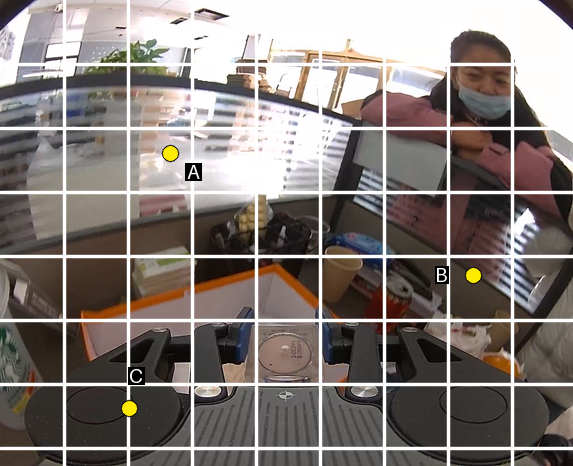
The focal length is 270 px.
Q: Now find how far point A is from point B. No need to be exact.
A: 65 cm
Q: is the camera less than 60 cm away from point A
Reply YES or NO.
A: YES
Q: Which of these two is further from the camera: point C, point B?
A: Point B
